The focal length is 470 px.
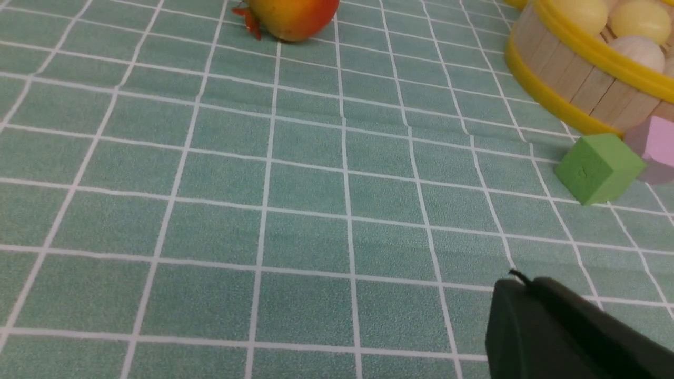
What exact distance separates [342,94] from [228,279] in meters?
0.18

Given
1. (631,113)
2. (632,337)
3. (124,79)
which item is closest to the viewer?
(632,337)

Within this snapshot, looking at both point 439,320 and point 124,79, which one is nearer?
point 439,320

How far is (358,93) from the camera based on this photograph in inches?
13.95

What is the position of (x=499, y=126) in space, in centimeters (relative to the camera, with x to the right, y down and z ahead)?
(12.5, -5.4, 37.1)

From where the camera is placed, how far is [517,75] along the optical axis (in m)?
0.42

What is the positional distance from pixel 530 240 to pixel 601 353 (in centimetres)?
21.4

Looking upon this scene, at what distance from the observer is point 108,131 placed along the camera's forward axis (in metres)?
0.27

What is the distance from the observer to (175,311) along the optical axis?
0.670 feet

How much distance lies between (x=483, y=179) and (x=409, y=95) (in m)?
0.09

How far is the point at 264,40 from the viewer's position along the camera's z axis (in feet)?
1.23

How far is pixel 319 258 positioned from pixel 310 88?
5.91 inches

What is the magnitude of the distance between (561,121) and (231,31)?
0.28 meters

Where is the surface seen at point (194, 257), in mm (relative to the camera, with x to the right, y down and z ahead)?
(-69, 29, 225)

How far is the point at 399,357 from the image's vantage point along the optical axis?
21.5cm

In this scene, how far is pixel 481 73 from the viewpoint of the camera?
420mm

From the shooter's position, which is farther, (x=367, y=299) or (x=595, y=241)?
(x=595, y=241)

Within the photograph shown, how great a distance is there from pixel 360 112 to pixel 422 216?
0.322ft

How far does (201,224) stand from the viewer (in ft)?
0.78

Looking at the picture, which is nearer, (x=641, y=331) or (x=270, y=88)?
(x=641, y=331)

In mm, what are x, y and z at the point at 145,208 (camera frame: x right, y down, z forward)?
(-97, 6, 238)

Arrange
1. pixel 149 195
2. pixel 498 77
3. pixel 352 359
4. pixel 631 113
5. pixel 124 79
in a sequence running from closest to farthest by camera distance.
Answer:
pixel 352 359 → pixel 149 195 → pixel 124 79 → pixel 631 113 → pixel 498 77

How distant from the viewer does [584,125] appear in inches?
15.36
